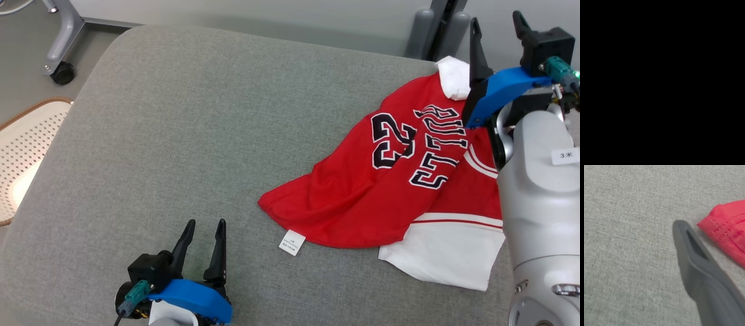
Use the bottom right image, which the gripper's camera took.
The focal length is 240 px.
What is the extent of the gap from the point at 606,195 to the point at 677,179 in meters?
0.07

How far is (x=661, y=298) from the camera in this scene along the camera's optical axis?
0.14 meters

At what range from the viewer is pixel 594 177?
18.1 cm

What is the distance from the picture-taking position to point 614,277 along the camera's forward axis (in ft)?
0.45

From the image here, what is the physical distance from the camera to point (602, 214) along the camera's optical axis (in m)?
0.16

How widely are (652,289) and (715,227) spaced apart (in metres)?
0.06

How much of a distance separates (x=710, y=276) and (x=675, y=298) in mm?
68

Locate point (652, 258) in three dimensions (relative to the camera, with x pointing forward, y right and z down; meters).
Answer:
(0.153, -0.008, 0.008)

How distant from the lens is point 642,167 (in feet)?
0.68

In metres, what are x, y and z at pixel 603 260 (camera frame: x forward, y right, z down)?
(0.142, -0.036, 0.009)

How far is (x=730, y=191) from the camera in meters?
0.22

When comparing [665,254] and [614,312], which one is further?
[665,254]

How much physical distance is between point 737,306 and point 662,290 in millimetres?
76

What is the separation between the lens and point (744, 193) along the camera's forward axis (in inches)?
8.86

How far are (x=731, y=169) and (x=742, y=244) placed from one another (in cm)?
11.8

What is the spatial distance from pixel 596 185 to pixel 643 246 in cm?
6.3

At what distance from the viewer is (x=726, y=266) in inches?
6.55

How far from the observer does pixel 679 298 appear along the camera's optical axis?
0.14 metres

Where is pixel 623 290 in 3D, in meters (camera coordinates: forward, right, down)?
(0.136, -0.023, 0.025)
